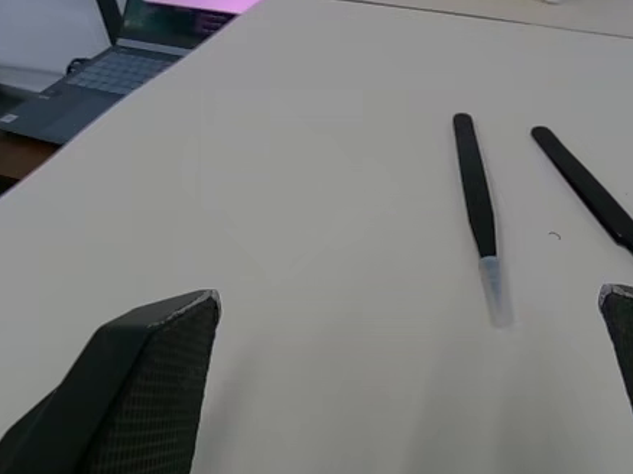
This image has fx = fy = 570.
How much distance separates the camera from the spot at pixel <458, 414>? I need it in inches.

About 5.4in

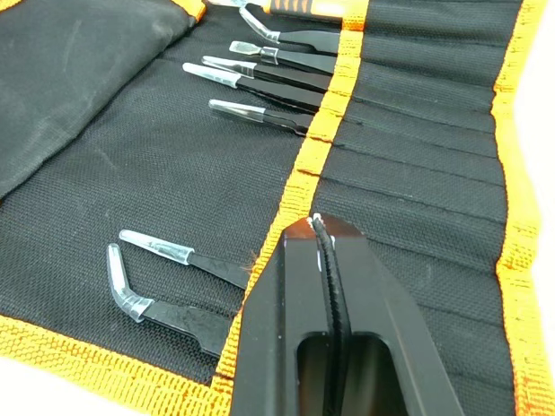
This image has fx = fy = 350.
How much distance separates the camera from the spot at pixel <66, 136>? I need it in inches.

About 5.1in

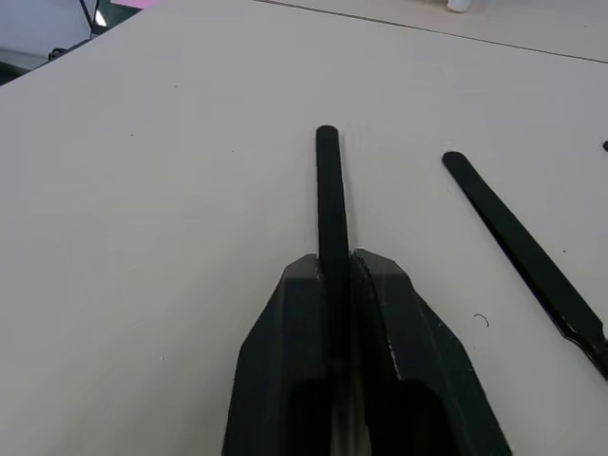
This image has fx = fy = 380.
How much distance separates the camera from the spot at pixel <215, 240>? I need it in inches.

About 4.1in

